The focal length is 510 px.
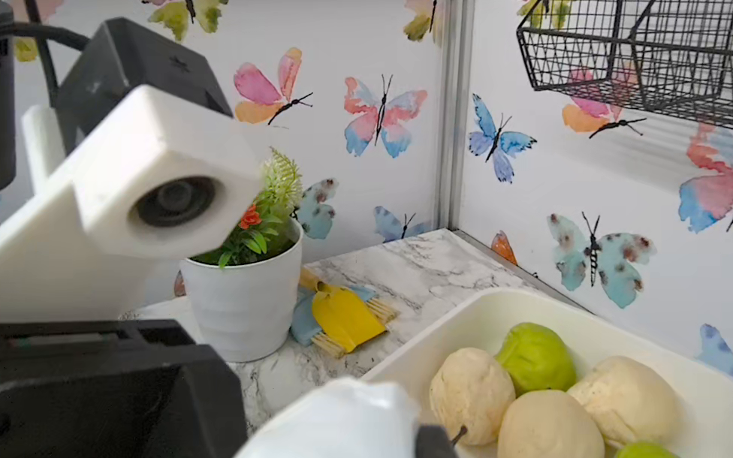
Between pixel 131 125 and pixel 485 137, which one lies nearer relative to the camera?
pixel 131 125

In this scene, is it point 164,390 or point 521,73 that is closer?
point 164,390

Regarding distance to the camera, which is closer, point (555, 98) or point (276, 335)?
point (276, 335)

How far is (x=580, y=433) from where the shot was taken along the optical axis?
376 millimetres

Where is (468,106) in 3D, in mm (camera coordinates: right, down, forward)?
(162, -184, 785)

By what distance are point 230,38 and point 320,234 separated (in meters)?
0.302

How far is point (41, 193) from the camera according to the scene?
0.108 metres

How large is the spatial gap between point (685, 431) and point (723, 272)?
16.4 cm

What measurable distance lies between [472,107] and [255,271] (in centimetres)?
45.9

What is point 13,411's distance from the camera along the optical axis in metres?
0.111

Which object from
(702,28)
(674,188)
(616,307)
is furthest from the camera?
(616,307)

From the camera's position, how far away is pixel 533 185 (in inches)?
27.80

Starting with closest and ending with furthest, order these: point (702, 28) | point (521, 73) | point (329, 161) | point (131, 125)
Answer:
point (131, 125) < point (702, 28) < point (521, 73) < point (329, 161)

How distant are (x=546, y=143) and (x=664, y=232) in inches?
7.07

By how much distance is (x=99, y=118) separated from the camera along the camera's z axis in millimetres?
106

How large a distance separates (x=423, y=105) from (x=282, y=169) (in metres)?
0.382

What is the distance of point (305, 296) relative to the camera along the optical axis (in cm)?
61.7

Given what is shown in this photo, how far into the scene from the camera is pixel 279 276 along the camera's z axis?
1.654ft

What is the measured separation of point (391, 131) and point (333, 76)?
0.427 feet

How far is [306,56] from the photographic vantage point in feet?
2.222

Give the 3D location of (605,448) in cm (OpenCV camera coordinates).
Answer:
(19.0, 16.1, 42.2)

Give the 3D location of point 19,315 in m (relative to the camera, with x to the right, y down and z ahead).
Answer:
(-0.088, 0.020, 0.131)

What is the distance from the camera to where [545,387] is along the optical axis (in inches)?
18.06
